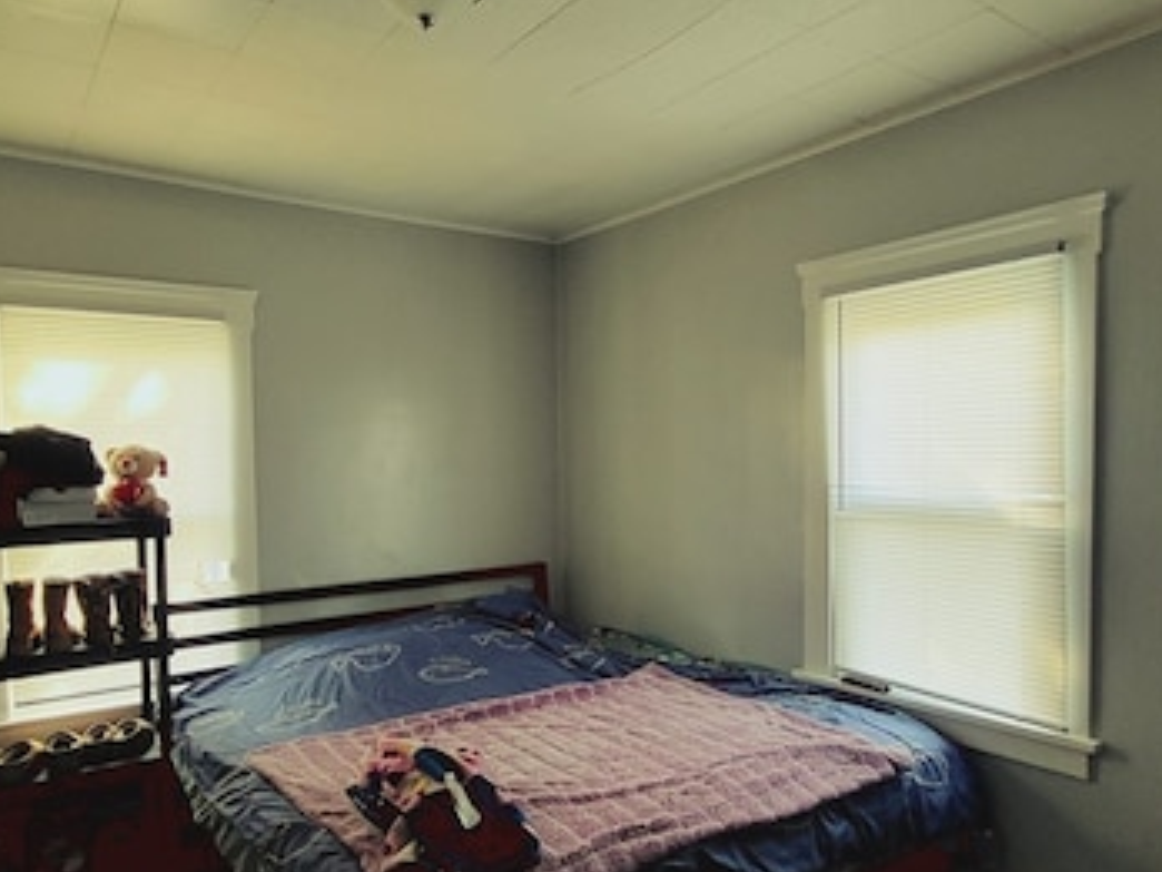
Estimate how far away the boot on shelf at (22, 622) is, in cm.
251.0
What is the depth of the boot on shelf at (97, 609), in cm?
259.6
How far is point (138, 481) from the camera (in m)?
2.725
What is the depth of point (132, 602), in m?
2.652
